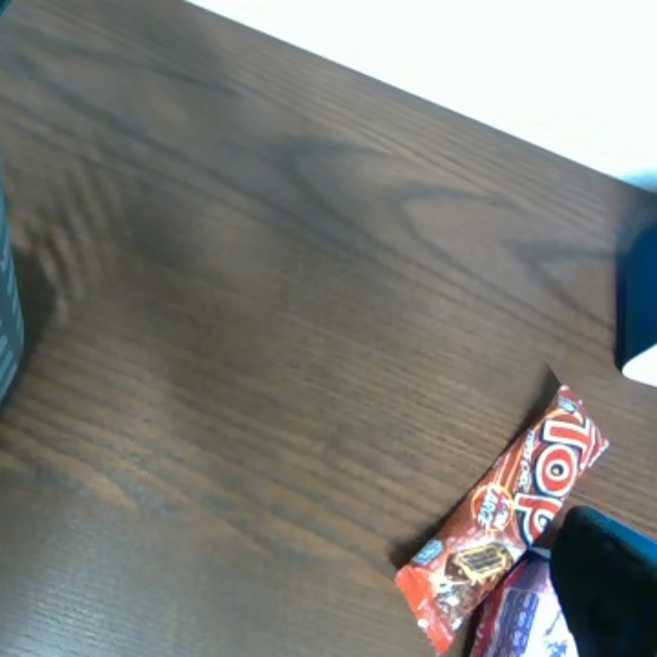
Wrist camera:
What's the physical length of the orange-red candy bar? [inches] I'd say 6.4 inches.
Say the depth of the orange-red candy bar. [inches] 12.9 inches.
